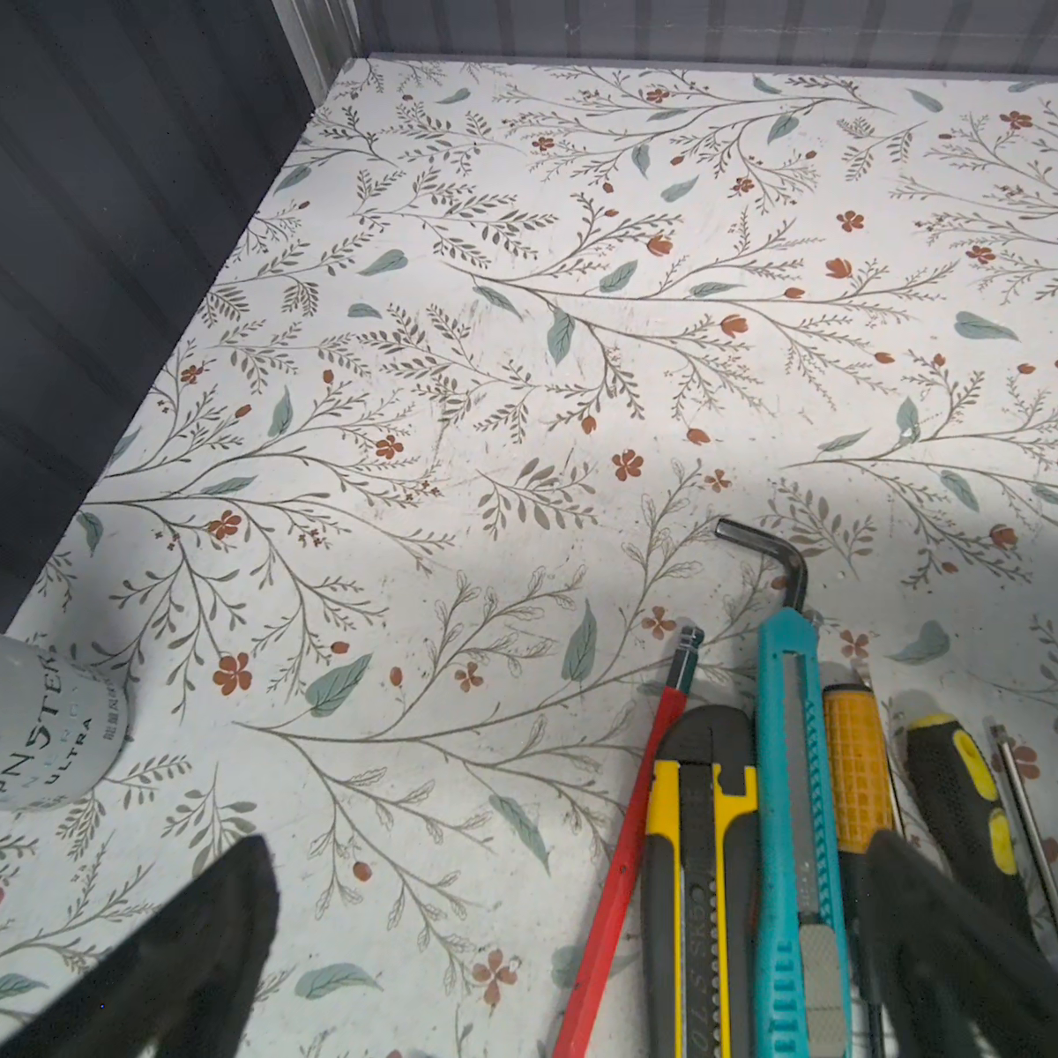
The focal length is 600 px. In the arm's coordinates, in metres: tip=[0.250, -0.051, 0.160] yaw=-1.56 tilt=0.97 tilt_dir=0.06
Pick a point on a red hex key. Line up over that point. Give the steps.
Red hex key: at (625, 853)
Where the gripper would land: (591, 876)
Error right in the image ≈ 0.013 m
Error up in the image ≈ 0.008 m
Image right, in the arm's axes = (cos(yaw), sin(yaw)) = (cos(-1.56), sin(-1.56)) = (0.011, -1.000)
Image up, in the arm's axes = (-sin(yaw), cos(yaw)) = (1.000, 0.011)
Move = error right × image right + error up × image up = 0.013 × (0.011, -1.000) + 0.008 × (1.000, 0.011) = (0.008, -0.013) m
Goal = tip + move = (0.250, -0.051) + (0.008, -0.013) = (0.258, -0.064) m
Distance to move = √(0.008² + (-0.013)²) = 0.015 m
Already lined up (within 0.02 m)? 0.015 < 0.02, so yes
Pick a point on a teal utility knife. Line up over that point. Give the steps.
Teal utility knife: at (791, 778)
Where the gripper would land: (591, 876)
Error right in the image ≈ 0.076 m
Error up in the image ≈ 0.030 m
Image right, in the arm's axes = (cos(yaw), sin(yaw)) = (cos(-1.56), sin(-1.56)) = (0.011, -1.000)
Image up, in the arm's axes = (-sin(yaw), cos(yaw)) = (1.000, 0.011)
Move = error right × image right + error up × image up = 0.076 × (0.011, -1.000) + 0.030 × (1.000, 0.011) = (0.031, -0.076) m
Goal = tip + move = (0.250, -0.051) + (0.031, -0.076) = (0.281, -0.127) m
Distance to move = √(0.031² + (-0.076)²) = 0.082 m
Already lined up (within 0.02 m)? 0.082 ≥ 0.02, so no
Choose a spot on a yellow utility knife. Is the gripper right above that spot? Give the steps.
Yellow utility knife: at (697, 870)
Where the gripper would land: (591, 876)
Error right in the image ≈ 0.038 m
Error up in the image ≈ 0.002 m
Image right, in the arm's axes = (cos(yaw), sin(yaw)) = (cos(-1.56), sin(-1.56)) = (0.011, -1.000)
Image up, in the arm's axes = (-sin(yaw), cos(yaw)) = (1.000, 0.011)
Move = error right × image right + error up × image up = 0.038 × (0.011, -1.000) + 0.002 × (1.000, 0.011) = (0.002, -0.038) m
Goal = tip + move = (0.250, -0.051) + (0.002, -0.038) = (0.252, -0.089) m
Distance to move = √(0.002² + (-0.038)²) = 0.038 m
Lined up (within 0.02 m)? 0.038 ≥ 0.02, so no
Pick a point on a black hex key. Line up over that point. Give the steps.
Black hex key: at (772, 548)
Where the gripper would land: (591, 876)
Error right in the image ≈ 0.087 m
Error up in the image ≈ 0.123 m
Image right, in the arm's axes = (cos(yaw), sin(yaw)) = (cos(-1.56), sin(-1.56)) = (0.011, -1.000)
Image up, in the arm's axes = (-sin(yaw), cos(yaw)) = (1.000, 0.011)
Move = error right × image right + error up × image up = 0.087 × (0.011, -1.000) + 0.123 × (1.000, 0.011) = (0.124, -0.086) m
Goal = tip + move = (0.250, -0.051) + (0.124, -0.086) = (0.374, -0.137) m
Distance to move = √(0.124² + (-0.086)²) = 0.151 m
Already lined up (within 0.02 m)? 0.151 ≥ 0.02, so no
